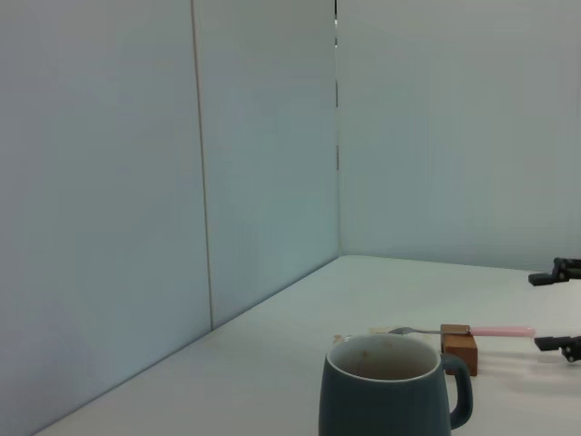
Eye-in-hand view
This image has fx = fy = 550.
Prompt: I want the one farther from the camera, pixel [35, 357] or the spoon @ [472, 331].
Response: spoon @ [472, 331]

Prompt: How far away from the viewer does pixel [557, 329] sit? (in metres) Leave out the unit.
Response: 0.64

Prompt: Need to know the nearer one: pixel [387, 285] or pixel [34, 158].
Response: pixel [34, 158]

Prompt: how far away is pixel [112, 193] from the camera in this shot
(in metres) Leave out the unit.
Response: 0.53

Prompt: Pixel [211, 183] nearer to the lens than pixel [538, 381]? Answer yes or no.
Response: No

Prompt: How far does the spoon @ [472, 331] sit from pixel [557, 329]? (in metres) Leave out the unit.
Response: 0.14

